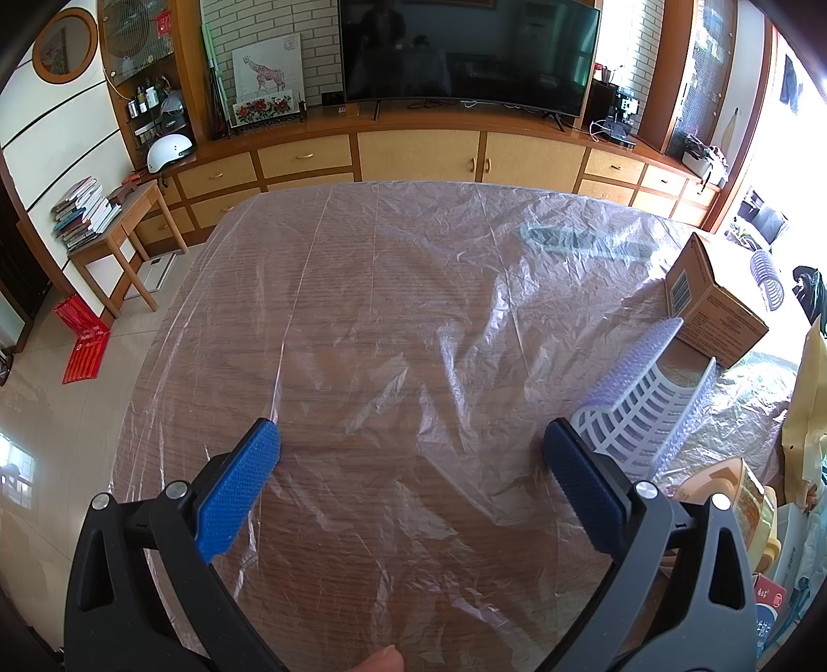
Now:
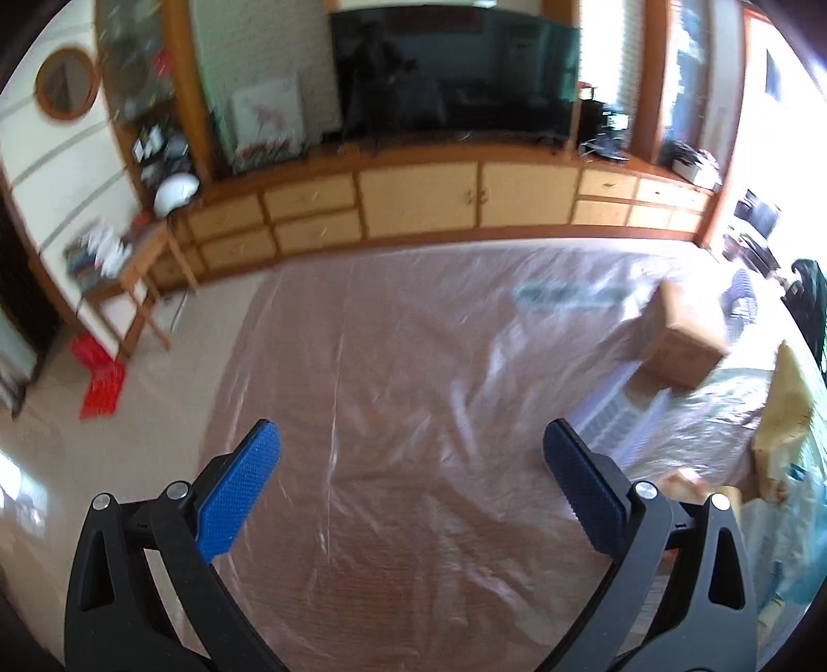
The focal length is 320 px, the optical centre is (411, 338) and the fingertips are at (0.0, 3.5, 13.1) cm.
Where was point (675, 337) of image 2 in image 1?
[717, 298]
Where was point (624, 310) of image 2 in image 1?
[648, 268]
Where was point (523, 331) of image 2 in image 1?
[532, 275]
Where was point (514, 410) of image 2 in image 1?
[521, 371]
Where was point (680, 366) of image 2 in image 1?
[719, 337]
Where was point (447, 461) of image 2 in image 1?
[428, 434]
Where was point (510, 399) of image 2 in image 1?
[515, 357]
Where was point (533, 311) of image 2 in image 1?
[545, 253]
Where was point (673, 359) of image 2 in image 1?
[712, 326]
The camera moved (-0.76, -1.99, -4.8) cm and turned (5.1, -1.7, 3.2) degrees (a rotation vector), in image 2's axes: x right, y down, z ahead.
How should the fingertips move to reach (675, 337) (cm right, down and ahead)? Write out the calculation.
In image 1: (717, 298)
Lens distortion: too large to triangulate
Depth ≈ 15.8 cm
Right of the camera ≈ 17.6 cm
Down from the camera ≈ -0.1 cm
From the fingertips = (right, down, depth) - fingertips = (17.6, -0.1, 15.8) - (0.0, 3.5, 13.1) = (17.6, -3.6, 2.7) cm
Would the fingertips close on that exact spot? no
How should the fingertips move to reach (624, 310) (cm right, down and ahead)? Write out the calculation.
In image 1: (648, 268)
Lens distortion: too large to triangulate
Depth ≈ 22.4 cm
Right of the camera ≈ 17.9 cm
Down from the camera ≈ -2.4 cm
From the fingertips = (right, down, depth) - fingertips = (17.9, -2.4, 22.4) - (0.0, 3.5, 13.1) = (17.9, -5.9, 9.3) cm
Would the fingertips close on that exact spot? no
